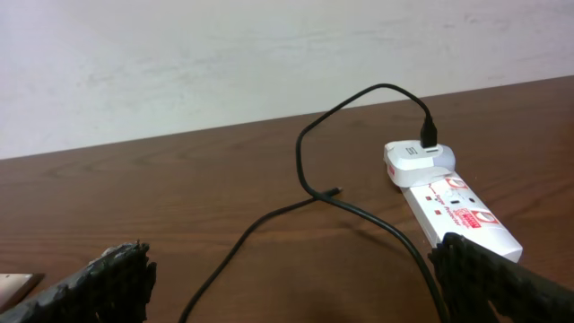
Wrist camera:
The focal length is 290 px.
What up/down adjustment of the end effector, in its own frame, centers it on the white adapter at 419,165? down by 6.5 cm
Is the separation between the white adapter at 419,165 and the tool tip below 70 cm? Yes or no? yes
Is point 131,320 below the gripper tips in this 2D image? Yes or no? yes
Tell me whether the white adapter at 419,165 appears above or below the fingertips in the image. above
